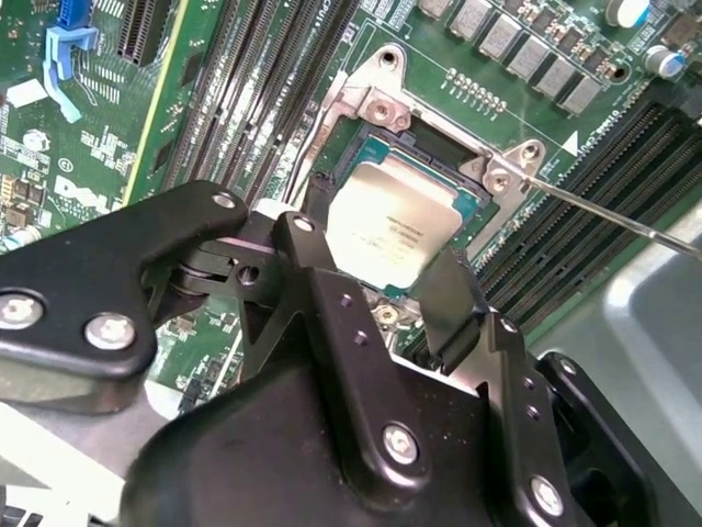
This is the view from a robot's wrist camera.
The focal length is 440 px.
[INFO] point-to-point distance the chip at (389, 225)–the socket at (415, 156): 2.6 cm.
[INFO] sensor-to-point (275, 350) distance: 9.5 cm.
[INFO] the chip at (389, 225) range from camera: 15.4 cm.
[INFO] viewer distance to the socket at (415, 156): 14.3 cm.
[INFO] depth reading for point (508, 507): 6.7 cm.
[INFO] distance from camera to point (101, 60): 13.4 cm.
[INFO] more distant of point (475, 441) / point (170, 304): Point (170, 304).
